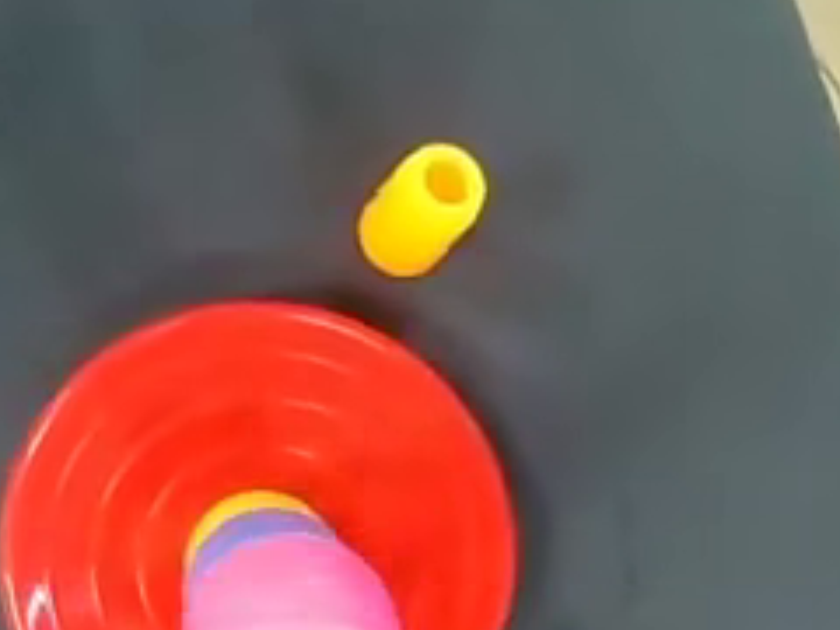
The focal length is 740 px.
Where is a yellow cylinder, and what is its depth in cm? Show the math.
Location: (428, 197)
Edge pixels: (388, 180), (456, 241)
Span in the image = sqrt((456 - 388)**2 + (241 - 180)**2) = 91 px
Physical span ~ 2.8 cm
Depth = focal length * physical span / span in the image = 740 * 2.8 / 91 = 22.8 cm
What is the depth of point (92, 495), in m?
0.218
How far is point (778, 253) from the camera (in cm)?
29.2
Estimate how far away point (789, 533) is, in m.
0.280
